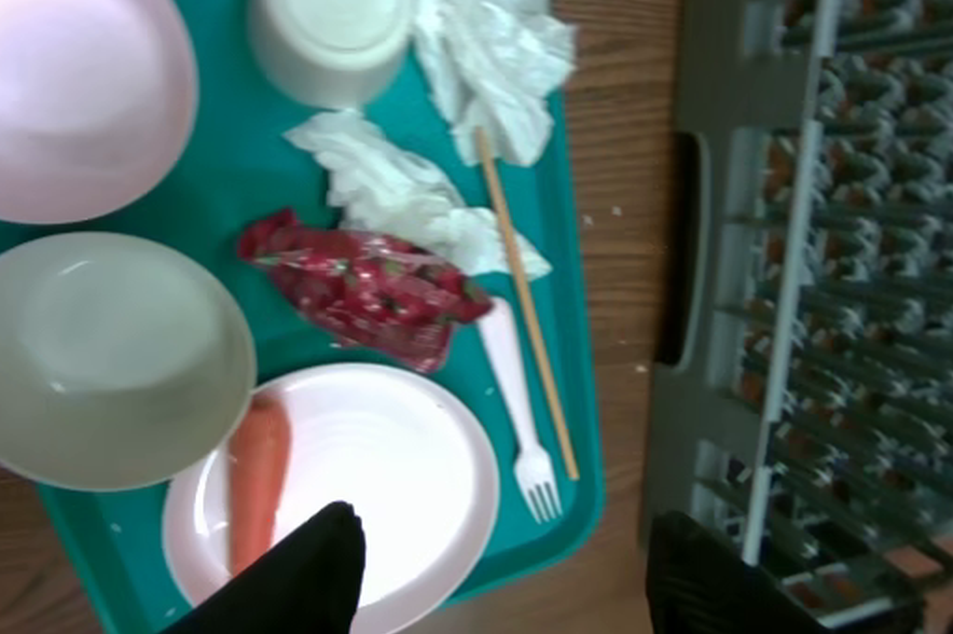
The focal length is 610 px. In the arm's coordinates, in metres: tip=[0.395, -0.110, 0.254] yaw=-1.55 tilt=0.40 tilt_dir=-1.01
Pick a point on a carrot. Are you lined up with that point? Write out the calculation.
Carrot: at (258, 446)
Spot straight below the gripper: (355, 282)
Error right in the picture: about -0.052 m
Error up in the picture: about -0.090 m
Picture right, in the arm's axes = (cos(yaw), sin(yaw)) = (cos(-1.55), sin(-1.55)) = (0.021, -1.000)
Picture up, in the arm's axes = (-sin(yaw), cos(yaw)) = (1.000, 0.021)
Move = error right * picture right + error up * picture up = -0.052 * (0.021, -1.000) + (-0.090) * (1.000, 0.021) = (-0.091, 0.050) m
Goal = tip + move = (0.395, -0.110) + (-0.091, 0.050) = (0.304, -0.060) m
Length of the move = sqrt((-0.091)^2 + 0.050^2) = 0.104 m
Lined up (within 0.02 m)? 0.104 >= 0.02, so no
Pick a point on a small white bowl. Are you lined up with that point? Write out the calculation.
Small white bowl: at (97, 360)
Spot straight below the gripper: (355, 282)
Error right in the picture: about -0.123 m
Error up in the picture: about -0.042 m
Picture right, in the arm's axes = (cos(yaw), sin(yaw)) = (cos(-1.55), sin(-1.55)) = (0.021, -1.000)
Picture up, in the arm's axes = (-sin(yaw), cos(yaw)) = (1.000, 0.021)
Move = error right * picture right + error up * picture up = -0.123 * (0.021, -1.000) + (-0.042) * (1.000, 0.021) = (-0.045, 0.122) m
Goal = tip + move = (0.395, -0.110) + (-0.045, 0.122) = (0.350, 0.012) m
Length of the move = sqrt((-0.045)^2 + 0.122^2) = 0.130 m
Lined up (within 0.02 m)? 0.130 >= 0.02, so no
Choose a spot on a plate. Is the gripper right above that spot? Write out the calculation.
Plate: at (390, 450)
Spot straight below the gripper: (355, 282)
Error right in the picture: about 0.021 m
Error up in the picture: about -0.114 m
Picture right, in the arm's axes = (cos(yaw), sin(yaw)) = (cos(-1.55), sin(-1.55)) = (0.021, -1.000)
Picture up, in the arm's axes = (-sin(yaw), cos(yaw)) = (1.000, 0.021)
Move = error right * picture right + error up * picture up = 0.021 * (0.021, -1.000) + (-0.114) * (1.000, 0.021) = (-0.114, -0.023) m
Goal = tip + move = (0.395, -0.110) + (-0.114, -0.023) = (0.281, -0.133) m
Length of the move = sqrt((-0.114)^2 + (-0.023)^2) = 0.116 m
Lined up (within 0.02 m)? 0.116 >= 0.02, so no
